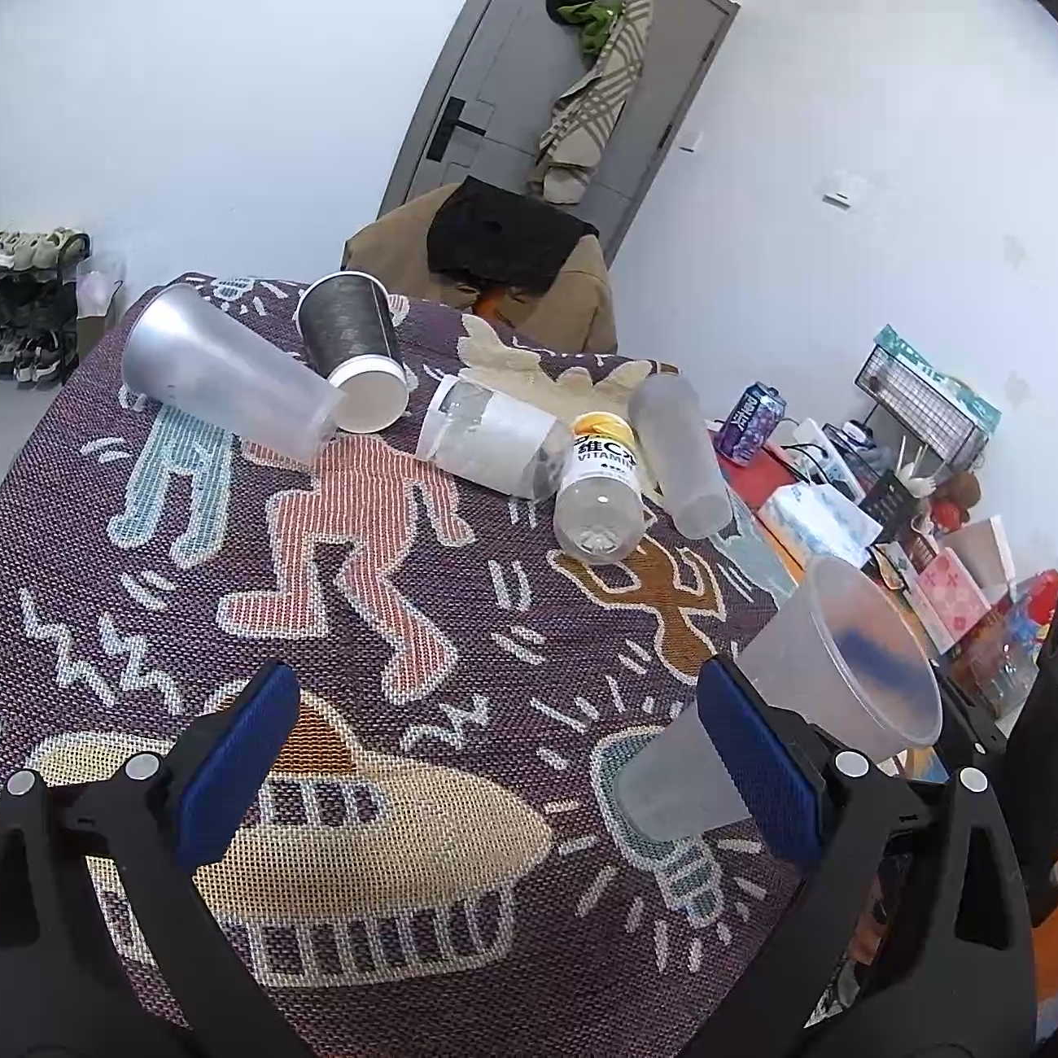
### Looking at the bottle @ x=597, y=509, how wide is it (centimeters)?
5.6 cm

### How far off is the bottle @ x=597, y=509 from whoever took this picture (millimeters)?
323 mm

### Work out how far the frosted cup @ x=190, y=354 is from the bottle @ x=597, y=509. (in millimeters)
285 mm

